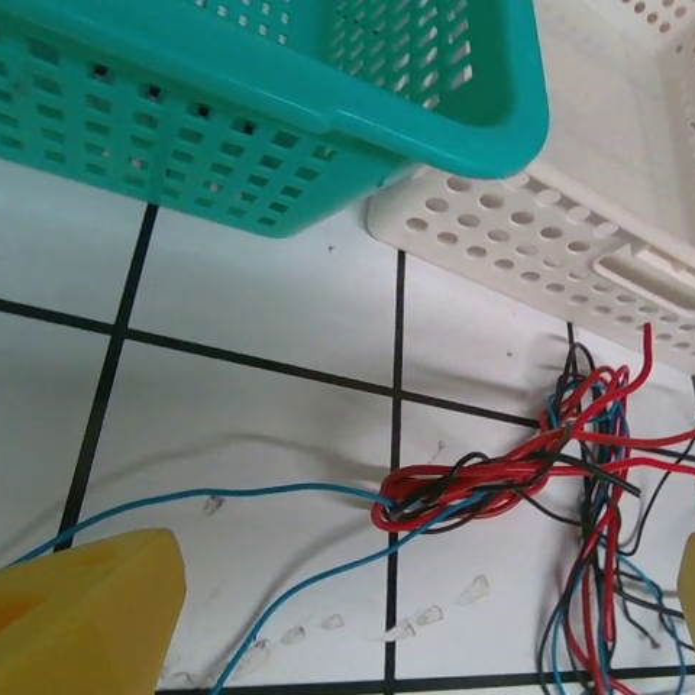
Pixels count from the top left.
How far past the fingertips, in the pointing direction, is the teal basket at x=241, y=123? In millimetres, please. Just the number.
85
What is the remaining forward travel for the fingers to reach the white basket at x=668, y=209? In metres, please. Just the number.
0.328
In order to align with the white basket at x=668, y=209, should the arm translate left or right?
right
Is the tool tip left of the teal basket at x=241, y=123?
no
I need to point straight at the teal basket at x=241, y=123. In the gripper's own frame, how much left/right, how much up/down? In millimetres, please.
left by 48; up by 60
